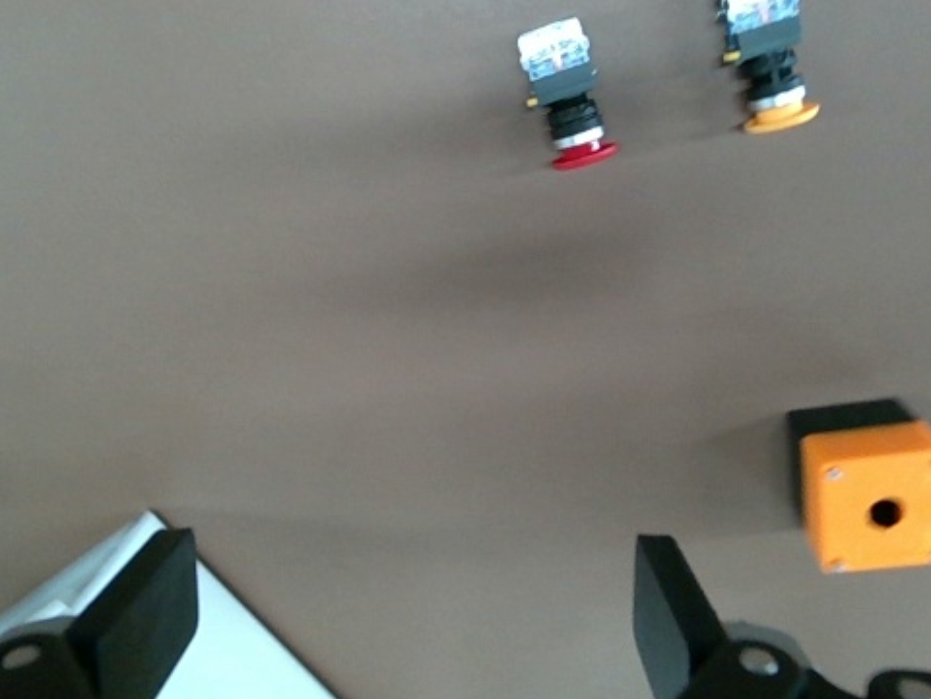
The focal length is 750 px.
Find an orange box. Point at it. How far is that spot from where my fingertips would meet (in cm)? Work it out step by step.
Where the fingertips would meet: pixel (422, 554), depth ≈ 16.4 cm
Orange box: pixel (875, 470), depth ≈ 42.9 cm
Forward = object depth - fingertip depth = 42.9 - 16.4 = 26.5 cm
Right of the fingertips ≈ 24.3 cm
Down from the fingertips ≈ 5.0 cm
Straight-line distance = √(forward² + right² + down²) = √(26.5² + 24.3² + 5.0²) = 36.3 cm
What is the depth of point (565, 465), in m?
0.511
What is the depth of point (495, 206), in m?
0.455
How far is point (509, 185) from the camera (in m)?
0.450
